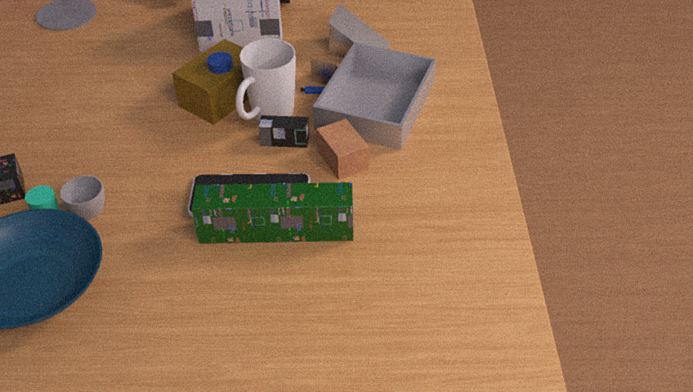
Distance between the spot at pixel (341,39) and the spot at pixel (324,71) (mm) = 78 millimetres
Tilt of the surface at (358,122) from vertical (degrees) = 0°
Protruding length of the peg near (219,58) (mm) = 13 millimetres
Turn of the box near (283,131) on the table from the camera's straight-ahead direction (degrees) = 85°
